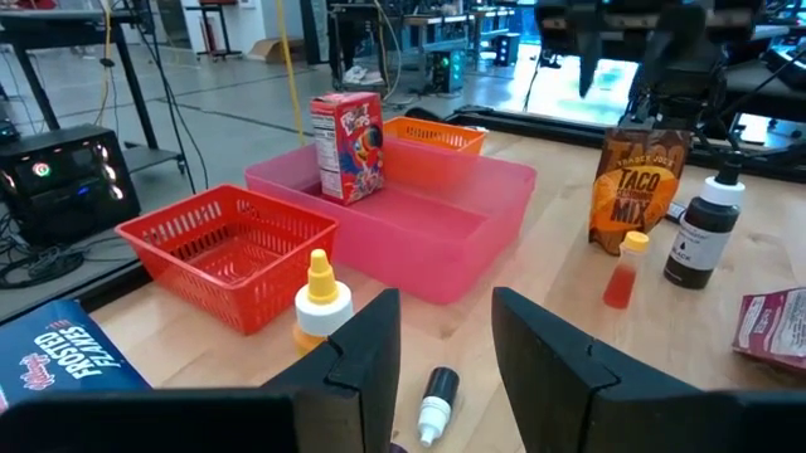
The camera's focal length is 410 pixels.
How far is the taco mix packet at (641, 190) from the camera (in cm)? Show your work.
Actual span ≈ 7.2 cm
Opposite edges: (596, 178), (671, 198)
Apparent span = √((671 - 596)² + (198 - 178)²) = 78 px
Depth = focal length × actual span / apparent span = 410 × 7.2 / 78 = 37.8 cm
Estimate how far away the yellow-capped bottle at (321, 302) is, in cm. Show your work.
Actual span ≈ 2.7 cm
Opposite edges: (295, 301), (351, 305)
Apparent span = √((351 - 295)² + (305 - 301)²) = 56 px
Depth = focal length × actual span / apparent span = 410 × 2.7 / 56 = 19.8 cm
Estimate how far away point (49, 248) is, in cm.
189.0
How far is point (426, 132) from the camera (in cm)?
60.3
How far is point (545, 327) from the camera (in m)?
0.08
